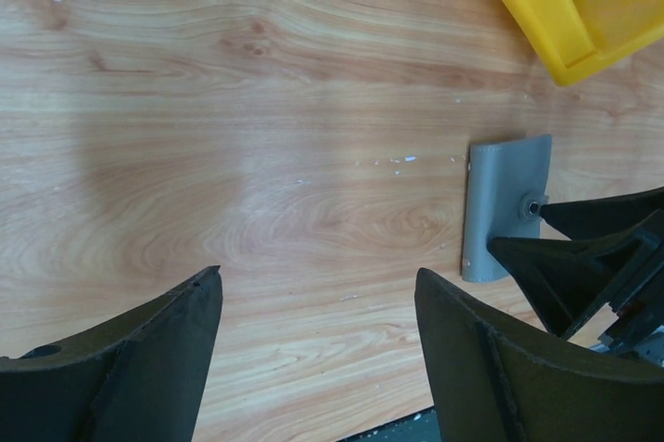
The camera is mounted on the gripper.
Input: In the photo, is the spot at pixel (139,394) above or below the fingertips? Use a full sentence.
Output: In the photo, the spot at pixel (139,394) is below the fingertips.
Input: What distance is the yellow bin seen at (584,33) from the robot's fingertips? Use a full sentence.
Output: From the end effector fingertips to the yellow bin seen at (584,33) it is 24.1 cm.
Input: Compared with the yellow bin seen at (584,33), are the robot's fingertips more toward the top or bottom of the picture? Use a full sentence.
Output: The robot's fingertips are nearer the bottom of the picture than the yellow bin seen at (584,33).
